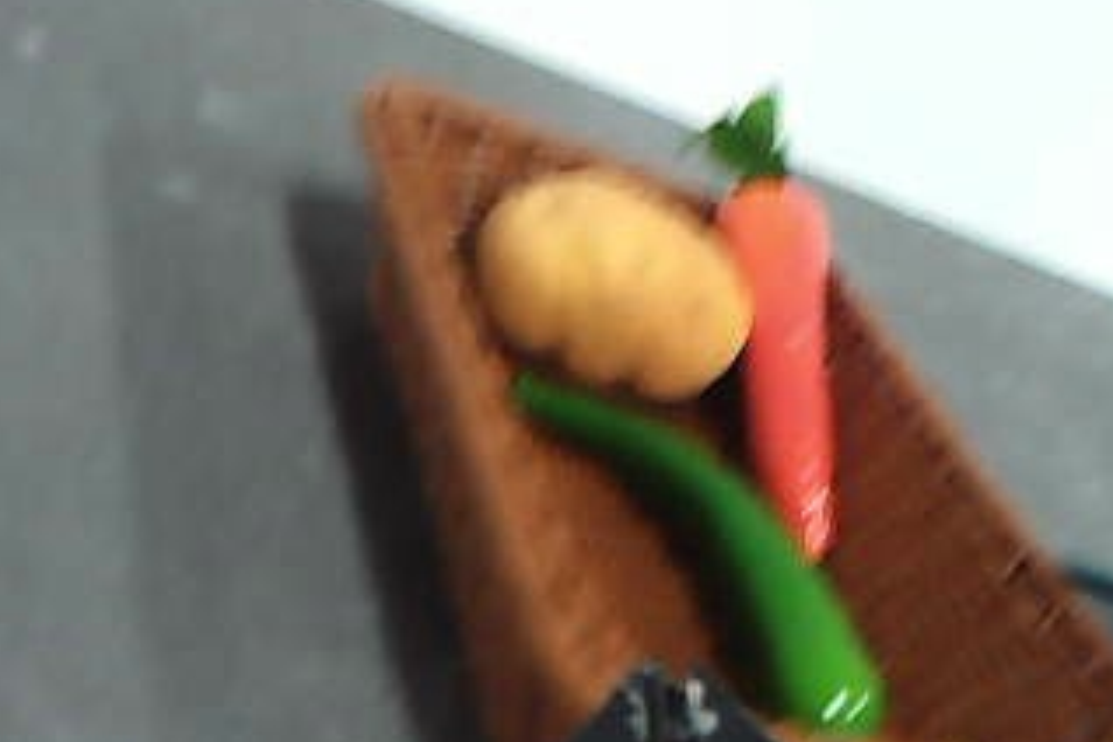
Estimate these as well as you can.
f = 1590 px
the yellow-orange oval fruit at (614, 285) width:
9.2 centimetres
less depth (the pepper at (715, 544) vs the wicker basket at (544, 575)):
the wicker basket
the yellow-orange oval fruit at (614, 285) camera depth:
49.1 centimetres
